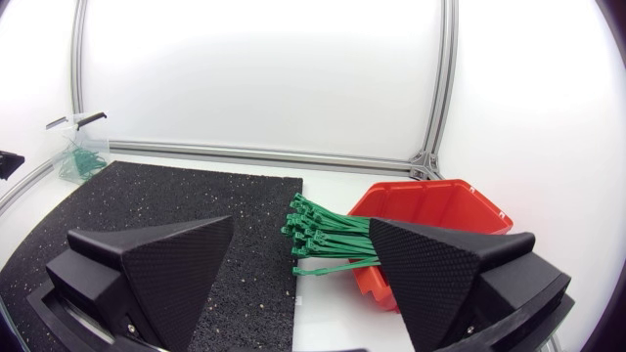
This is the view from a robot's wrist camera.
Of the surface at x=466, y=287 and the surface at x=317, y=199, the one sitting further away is the surface at x=317, y=199.
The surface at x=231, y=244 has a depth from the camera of 314 mm.
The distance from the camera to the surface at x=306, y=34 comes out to 503 mm.
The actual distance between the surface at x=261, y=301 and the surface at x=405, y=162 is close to 549 mm.
